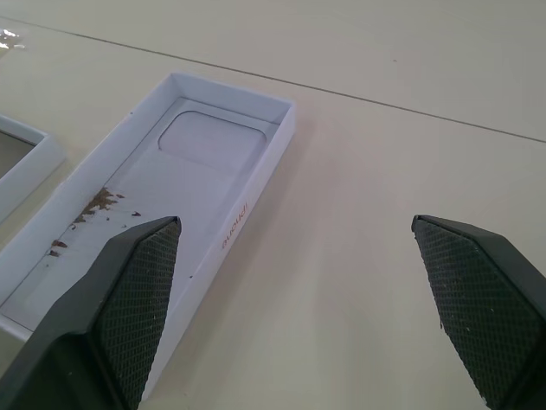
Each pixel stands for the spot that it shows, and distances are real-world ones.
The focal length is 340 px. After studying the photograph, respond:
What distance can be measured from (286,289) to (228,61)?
0.686 ft

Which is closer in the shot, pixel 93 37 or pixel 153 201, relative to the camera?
pixel 153 201

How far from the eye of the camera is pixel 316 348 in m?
0.160

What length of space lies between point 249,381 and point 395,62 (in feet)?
0.853

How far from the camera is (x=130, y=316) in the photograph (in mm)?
67

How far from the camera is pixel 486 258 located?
7.1 cm

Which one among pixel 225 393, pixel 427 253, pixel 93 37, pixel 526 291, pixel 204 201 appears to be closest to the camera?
pixel 526 291

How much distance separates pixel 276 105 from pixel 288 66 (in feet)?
0.246

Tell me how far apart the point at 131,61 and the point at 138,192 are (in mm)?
152

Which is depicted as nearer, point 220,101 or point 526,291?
point 526,291

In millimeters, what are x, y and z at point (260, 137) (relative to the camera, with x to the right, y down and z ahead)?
(-9, -46, 235)

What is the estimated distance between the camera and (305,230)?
0.195 meters

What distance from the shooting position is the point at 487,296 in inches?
2.76

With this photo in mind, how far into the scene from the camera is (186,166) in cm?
22.6

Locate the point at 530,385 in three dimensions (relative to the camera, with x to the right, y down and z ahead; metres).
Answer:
(0.046, 0.032, 0.061)

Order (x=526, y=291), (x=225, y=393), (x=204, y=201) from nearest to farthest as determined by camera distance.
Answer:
(x=526, y=291), (x=225, y=393), (x=204, y=201)

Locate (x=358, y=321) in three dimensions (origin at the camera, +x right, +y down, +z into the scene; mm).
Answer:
(41, 56, 165)

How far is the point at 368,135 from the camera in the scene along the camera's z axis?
23.4cm

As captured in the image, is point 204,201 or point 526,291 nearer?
point 526,291

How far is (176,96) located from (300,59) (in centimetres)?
10.9

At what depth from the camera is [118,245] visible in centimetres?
7.5

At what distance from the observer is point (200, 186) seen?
216mm

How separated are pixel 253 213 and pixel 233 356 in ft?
0.261
